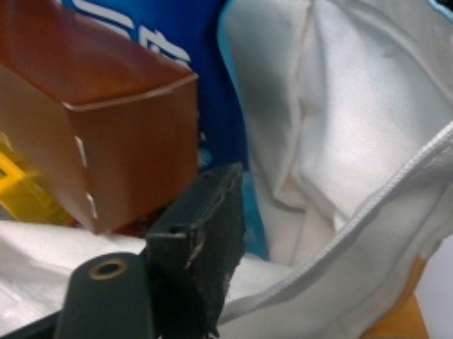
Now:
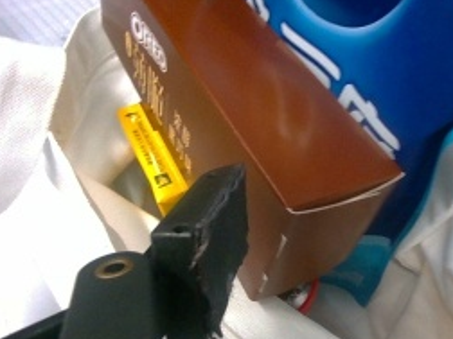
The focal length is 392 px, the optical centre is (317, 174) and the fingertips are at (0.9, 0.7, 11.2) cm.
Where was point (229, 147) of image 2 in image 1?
[24, 95]
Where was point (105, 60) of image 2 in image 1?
out of view
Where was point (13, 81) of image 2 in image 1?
out of view
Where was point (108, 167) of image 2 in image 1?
out of view
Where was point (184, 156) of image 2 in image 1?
[2, 137]
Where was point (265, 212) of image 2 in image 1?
[56, 124]
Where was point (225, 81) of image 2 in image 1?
[12, 45]
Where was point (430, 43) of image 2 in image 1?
out of view
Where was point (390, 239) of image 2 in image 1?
[249, 171]
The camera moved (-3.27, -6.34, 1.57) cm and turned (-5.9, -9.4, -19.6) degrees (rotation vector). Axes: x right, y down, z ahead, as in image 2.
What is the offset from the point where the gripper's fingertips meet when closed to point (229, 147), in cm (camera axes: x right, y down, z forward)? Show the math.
Same point in image 1: (24, 95)
Lens distortion: small
Without the rotation = (24, 95) rotated by (5.9, 9.4, 19.6) degrees = (150, -17)
Disparity in y = -17 − 147 = -164 px
Pixels from centre = -17 − 174 = -191 px
Depth = (focal length × move down − pixels from centre × move ahead) / disparity = (392 × (-6.34) − (-191) × 1.57) / (-164) = (-2485.28 − (-299.87)) / (-164) = -2185.41 / (-164) = 13.3 cm
Right of the camera = (x − centre x) × depth / focal length = (229 − 317) × 13.3 / 392 = -3.0 cm
Down from the camera = (y − centre y) × depth / focal length = (147 − 174) × 13.3 / 392 = -0.9 cm
Offset = (right, down, depth) − fingertips = (-3.0, -0.9, 13.3) − (0.9, 0.7, 11.2) = (-3.9, -1.6, 2.1) cm
Between the fingers? no
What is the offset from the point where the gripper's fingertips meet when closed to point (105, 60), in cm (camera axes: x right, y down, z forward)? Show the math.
Same point in image 1: out of view, so can't triangulate
Depth by eye ≈ 23.7 cm
Right of the camera = (x − centre x) × depth / focal length = (105 − 317) × 23.7 / 392 = -12.8 cm
Down from the camera = (y − centre y) × depth / focal length = (60 − 174) × 23.7 / 392 = -6.9 cm
Offset = (right, down, depth) − fingertips = (-12.8, -6.9, 23.7) − (0.9, 0.7, 11.2) = (-13.7, -7.6, 12.5) cm
Between the fingers? no
